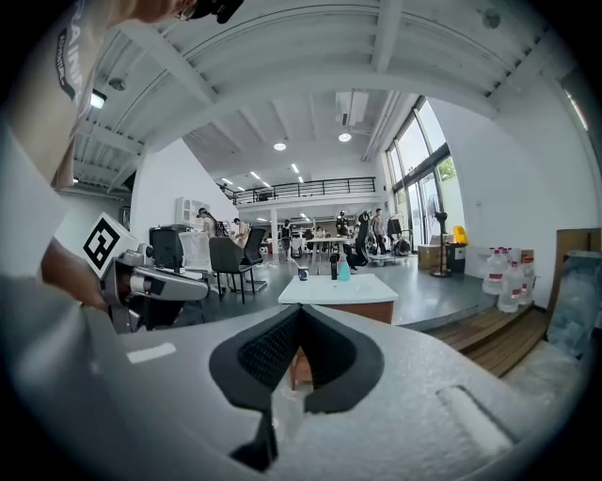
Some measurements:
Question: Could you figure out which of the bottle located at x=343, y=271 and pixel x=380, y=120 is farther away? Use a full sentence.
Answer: Of the two, the bottle located at x=343, y=271 and pixel x=380, y=120, the farther is pixel x=380, y=120.

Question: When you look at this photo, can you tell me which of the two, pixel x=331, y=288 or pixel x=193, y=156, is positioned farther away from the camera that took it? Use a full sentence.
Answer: Depth comparison of pixel x=331, y=288 and pixel x=193, y=156: the farther is pixel x=193, y=156.

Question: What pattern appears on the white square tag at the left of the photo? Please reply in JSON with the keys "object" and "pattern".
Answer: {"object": "square tag", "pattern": "black-and-white fiducial marker"}

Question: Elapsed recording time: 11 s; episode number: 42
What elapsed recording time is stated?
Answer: 11 s

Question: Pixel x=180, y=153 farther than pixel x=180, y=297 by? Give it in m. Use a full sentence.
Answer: The offset in depth of pixel x=180, y=153 relative to pixel x=180, y=297 is 2.48 m.

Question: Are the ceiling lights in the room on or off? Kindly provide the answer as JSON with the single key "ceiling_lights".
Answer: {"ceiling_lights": "on"}

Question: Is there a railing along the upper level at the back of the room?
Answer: Yes, there is.

